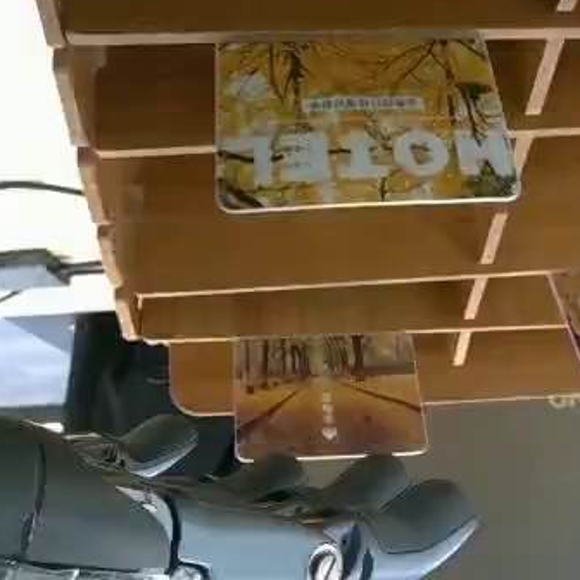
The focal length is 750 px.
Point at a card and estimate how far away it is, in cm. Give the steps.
Pixel: (328, 403)
Edges: (236, 400), (419, 392)
Span in the image = √((419 − 236)² + (400 − 392)²) = 183 px
Real span ≈ 5.4 cm
Distance from the camera = focal length × real span ÷ span in the image = 750 × 5.4 ÷ 183 = 22.1 cm
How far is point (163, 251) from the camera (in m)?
0.212
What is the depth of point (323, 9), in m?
0.149
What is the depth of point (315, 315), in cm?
22.9
